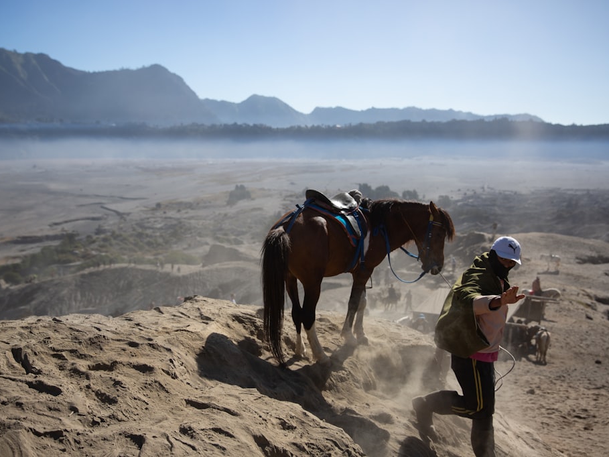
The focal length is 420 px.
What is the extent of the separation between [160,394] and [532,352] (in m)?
10.8

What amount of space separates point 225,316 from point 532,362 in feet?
28.5

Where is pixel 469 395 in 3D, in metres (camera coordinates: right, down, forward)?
(1.41, 1.42, 3.58)

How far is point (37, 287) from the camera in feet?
79.6

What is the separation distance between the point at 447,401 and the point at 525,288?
583 inches

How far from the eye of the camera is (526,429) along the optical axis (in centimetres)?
616

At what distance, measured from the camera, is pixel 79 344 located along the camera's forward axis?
3.33 metres

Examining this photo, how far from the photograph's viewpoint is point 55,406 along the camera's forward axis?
8.13ft

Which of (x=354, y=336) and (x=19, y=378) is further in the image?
(x=354, y=336)

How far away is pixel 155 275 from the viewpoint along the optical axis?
2513 centimetres

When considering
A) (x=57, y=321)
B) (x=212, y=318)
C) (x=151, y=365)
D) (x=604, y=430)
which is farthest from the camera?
(x=604, y=430)

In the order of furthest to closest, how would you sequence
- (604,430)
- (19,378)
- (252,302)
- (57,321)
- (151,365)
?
(252,302)
(604,430)
(57,321)
(151,365)
(19,378)

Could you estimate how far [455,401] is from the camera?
146 inches

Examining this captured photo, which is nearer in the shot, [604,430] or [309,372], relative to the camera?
[309,372]

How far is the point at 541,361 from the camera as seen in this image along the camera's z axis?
10.3 meters

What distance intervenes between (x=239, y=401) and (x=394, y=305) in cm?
1713

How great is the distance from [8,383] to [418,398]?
11.1 ft

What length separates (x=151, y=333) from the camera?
3.95 meters

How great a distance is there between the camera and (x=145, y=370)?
316 cm

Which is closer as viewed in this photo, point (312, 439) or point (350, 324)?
point (312, 439)

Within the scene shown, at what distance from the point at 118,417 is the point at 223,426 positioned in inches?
25.5

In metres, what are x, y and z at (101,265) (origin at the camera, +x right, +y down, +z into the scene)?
(-15.24, 2.75, 31.05)

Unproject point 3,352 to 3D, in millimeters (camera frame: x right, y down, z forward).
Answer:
(-2194, 900, 2996)
